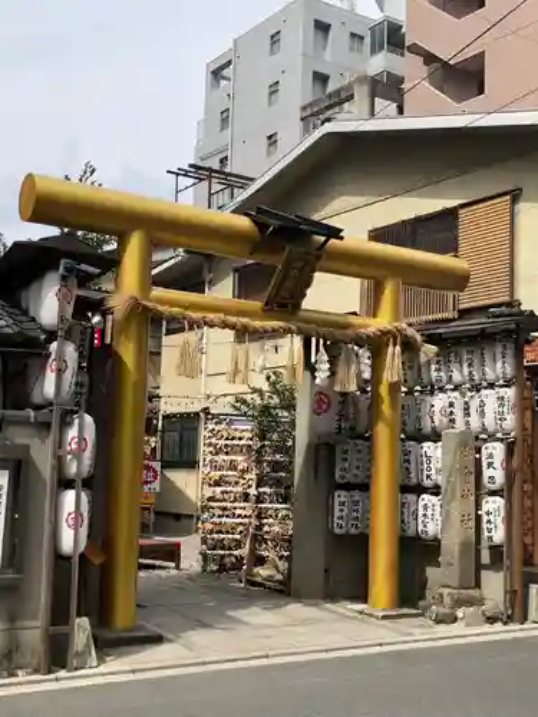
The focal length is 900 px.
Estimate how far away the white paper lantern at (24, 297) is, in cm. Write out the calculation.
Edge pixels: (26, 287), (26, 311)
Actual size ≈ 28.1 cm
Size in the image = 311 − 287 = 24 px
Distance from the camera = focal length × actual size ÷ size in the image = 900 × 28.1 ÷ 24 = 1053.8 cm
